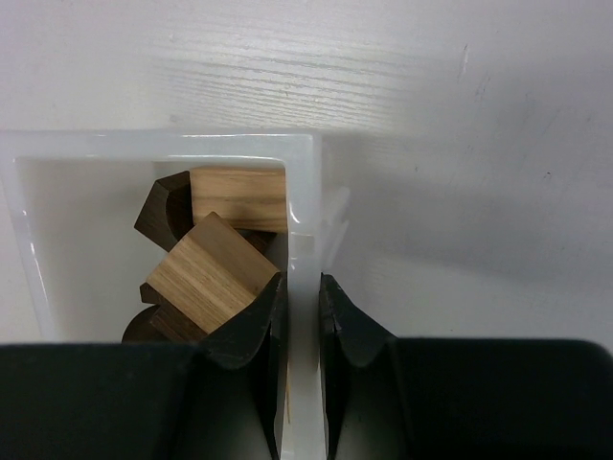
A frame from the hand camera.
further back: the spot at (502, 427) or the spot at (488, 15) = spot at (488, 15)
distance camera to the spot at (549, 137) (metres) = 0.16
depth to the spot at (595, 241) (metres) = 0.17
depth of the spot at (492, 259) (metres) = 0.18
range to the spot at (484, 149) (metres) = 0.17
